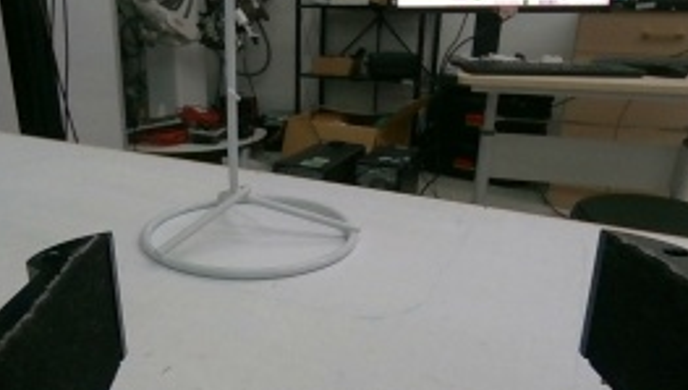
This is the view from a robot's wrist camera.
(1) depth from camera for the surface at (618, 30)
Measure in metres.
Solution: 2.26 meters
(2) From where this photo was taken, how far away is the surface at (218, 367) in metres?
Solution: 0.22 meters
(3) What's the z-distance of the surface at (519, 310) from the camera in metres?
Solution: 0.29 meters
(4) Please tell me the depth of the surface at (336, 147) as seen from the camera. Measure in metres.
Solution: 1.93 meters
(5) Is it more than 2 meters from the camera to the surface at (678, 218)? (Y/N)
Solution: N
(6) Depth of the surface at (349, 69) from the viewer in metres?
Solution: 3.07 meters
